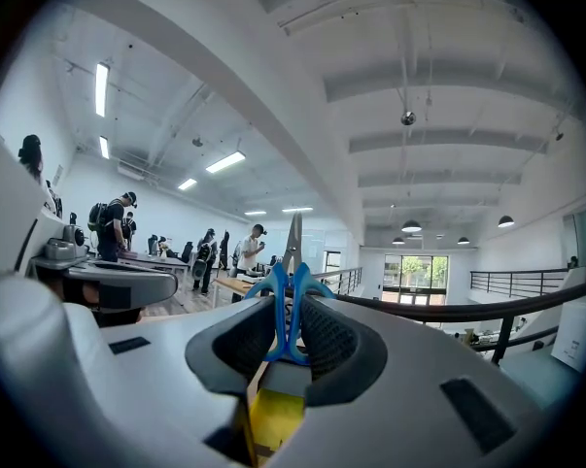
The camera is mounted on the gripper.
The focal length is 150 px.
The real-world distance between the spot at pixel (323,150) and the spot at pixel (214,134) is approximately 9.1 feet.
The spot at pixel (246,137) has a depth from the camera of 9.6 feet.
The estimated depth of the spot at pixel (308,176) from the camera is 5.6 feet.
The spot at pixel (173,248) has a depth from the camera of 15.5 feet.
Of the spot at pixel (214,134) and the spot at pixel (414,189), the one sitting further away is the spot at pixel (414,189).
The z-distance from the camera to the spot at pixel (323,150) is 5.7 feet.
The depth of the spot at pixel (270,137) is 3.6 feet.
